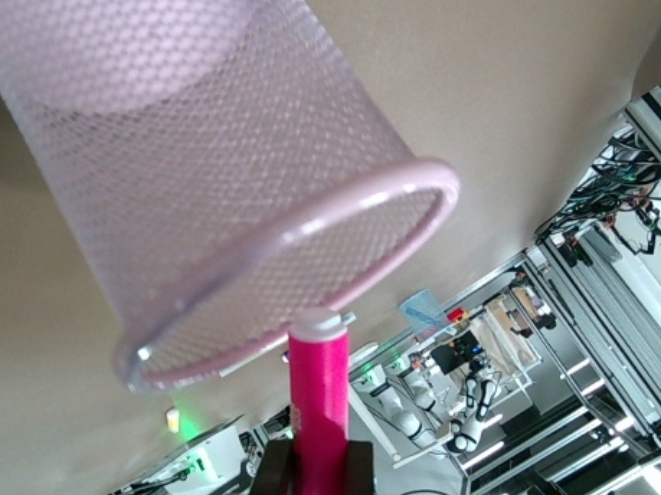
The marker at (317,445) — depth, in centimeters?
14.1 centimeters.
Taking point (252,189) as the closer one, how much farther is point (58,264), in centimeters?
15.6 centimeters.
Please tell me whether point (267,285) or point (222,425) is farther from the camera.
Point (222,425).
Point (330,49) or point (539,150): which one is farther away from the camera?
Point (539,150).
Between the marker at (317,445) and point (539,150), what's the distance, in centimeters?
56.5 centimeters.
